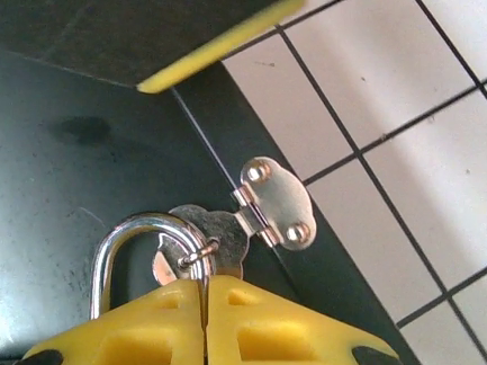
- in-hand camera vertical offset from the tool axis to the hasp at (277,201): 2 centimetres up
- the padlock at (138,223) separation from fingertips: 2 centimetres
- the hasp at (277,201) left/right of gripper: right
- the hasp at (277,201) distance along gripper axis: 1 centimetre
